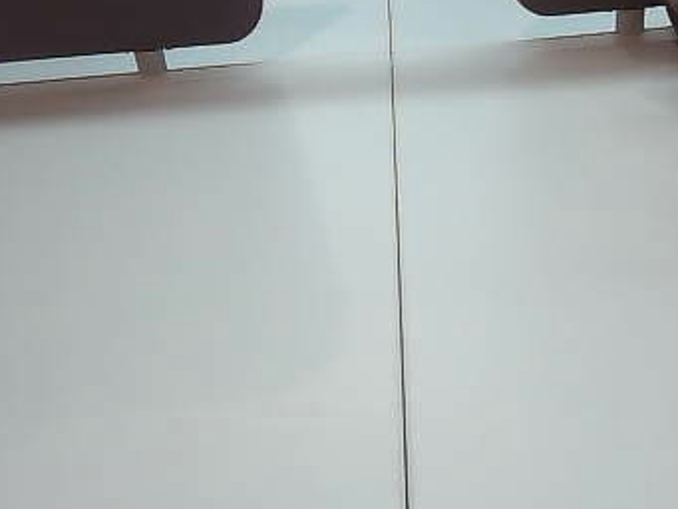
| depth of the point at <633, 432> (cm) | 32 |
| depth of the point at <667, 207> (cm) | 48 |
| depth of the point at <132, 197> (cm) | 57 |
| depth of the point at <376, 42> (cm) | 81 |
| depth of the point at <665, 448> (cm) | 31 |
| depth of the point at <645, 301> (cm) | 40 |
